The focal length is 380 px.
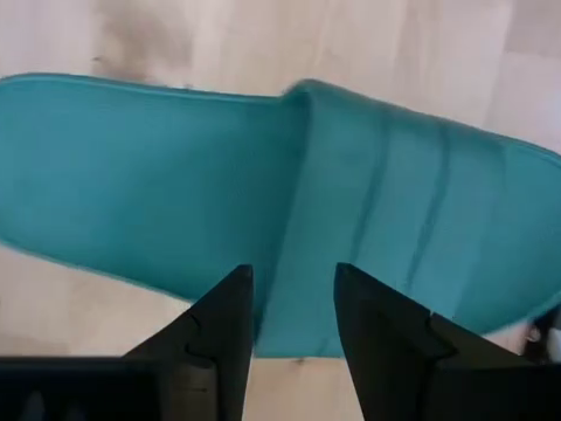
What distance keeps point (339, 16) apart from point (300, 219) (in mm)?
105

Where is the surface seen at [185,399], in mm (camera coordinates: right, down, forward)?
(-13, 26, 50)

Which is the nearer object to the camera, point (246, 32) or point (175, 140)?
point (175, 140)

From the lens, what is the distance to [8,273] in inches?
6.85

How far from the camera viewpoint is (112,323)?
7.09 inches

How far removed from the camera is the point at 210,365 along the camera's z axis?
6.4 centimetres

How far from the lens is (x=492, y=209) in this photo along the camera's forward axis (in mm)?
130

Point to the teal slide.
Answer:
[270, 211]

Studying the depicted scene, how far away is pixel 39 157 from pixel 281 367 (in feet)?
0.474

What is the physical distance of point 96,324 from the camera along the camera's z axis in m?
0.180

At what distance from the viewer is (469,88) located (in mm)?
177

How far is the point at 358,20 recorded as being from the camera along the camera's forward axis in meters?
0.170

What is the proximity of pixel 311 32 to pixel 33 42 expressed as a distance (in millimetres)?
125

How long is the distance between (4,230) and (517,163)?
0.201m

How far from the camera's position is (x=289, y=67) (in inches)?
6.71

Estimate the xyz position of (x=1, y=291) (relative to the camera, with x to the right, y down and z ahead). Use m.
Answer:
(-0.138, 0.040, 0.175)

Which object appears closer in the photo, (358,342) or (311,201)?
(358,342)

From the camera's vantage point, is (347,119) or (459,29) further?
(459,29)
